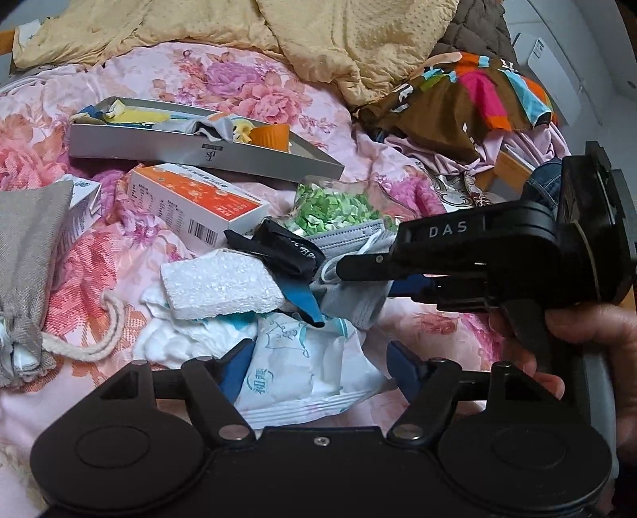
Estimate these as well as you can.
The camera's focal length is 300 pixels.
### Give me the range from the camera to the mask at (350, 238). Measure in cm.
22.2 cm.

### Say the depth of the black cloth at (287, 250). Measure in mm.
216 mm.

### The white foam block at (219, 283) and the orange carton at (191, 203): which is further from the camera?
The orange carton.

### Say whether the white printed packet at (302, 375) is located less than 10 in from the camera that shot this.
Yes.

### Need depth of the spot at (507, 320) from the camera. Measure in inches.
6.1 in.

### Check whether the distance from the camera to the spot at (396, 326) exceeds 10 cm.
Yes.

